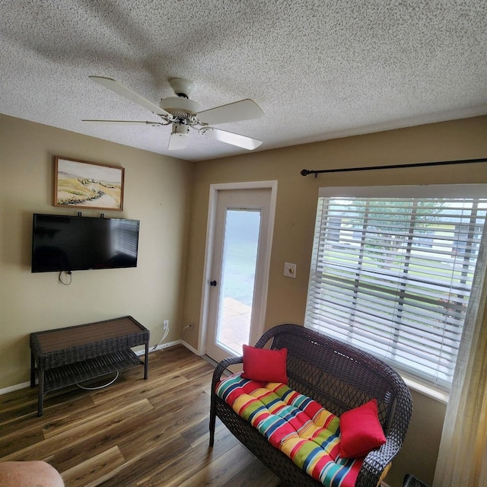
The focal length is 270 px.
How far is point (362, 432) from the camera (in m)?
1.484
